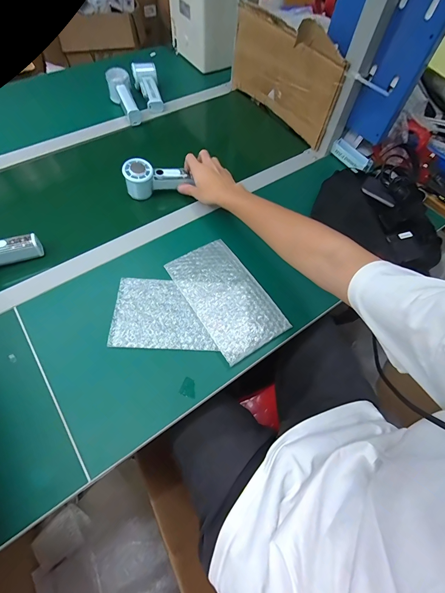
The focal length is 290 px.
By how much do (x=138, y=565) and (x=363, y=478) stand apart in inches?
31.26

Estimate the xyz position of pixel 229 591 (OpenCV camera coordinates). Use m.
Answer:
(0.010, 0.387, 0.377)

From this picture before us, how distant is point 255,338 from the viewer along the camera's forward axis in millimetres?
452

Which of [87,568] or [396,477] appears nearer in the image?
[396,477]

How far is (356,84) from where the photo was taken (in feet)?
1.82

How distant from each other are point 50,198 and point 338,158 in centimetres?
70.7

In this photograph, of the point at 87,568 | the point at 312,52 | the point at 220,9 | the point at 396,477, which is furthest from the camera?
the point at 87,568

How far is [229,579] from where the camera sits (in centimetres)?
37.9

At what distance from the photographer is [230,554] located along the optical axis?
38.4cm

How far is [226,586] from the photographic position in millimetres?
382

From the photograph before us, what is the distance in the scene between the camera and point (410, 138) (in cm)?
63.2

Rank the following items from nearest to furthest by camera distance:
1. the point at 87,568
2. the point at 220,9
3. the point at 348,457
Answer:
the point at 348,457 → the point at 220,9 → the point at 87,568

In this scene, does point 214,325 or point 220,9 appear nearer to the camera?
point 214,325

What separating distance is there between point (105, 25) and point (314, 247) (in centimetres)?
219.5

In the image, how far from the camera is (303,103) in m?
0.67

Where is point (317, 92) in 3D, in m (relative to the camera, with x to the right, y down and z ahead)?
(0.205, -0.438, 0.618)

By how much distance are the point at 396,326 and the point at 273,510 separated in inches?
11.80

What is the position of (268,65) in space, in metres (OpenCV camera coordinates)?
(0.110, -0.551, 0.684)

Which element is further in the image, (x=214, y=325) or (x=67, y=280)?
(x=67, y=280)

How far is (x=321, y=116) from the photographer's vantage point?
640 millimetres

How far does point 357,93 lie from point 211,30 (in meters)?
0.46

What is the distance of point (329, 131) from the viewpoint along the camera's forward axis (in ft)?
2.15

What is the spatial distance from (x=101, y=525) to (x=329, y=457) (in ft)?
2.72
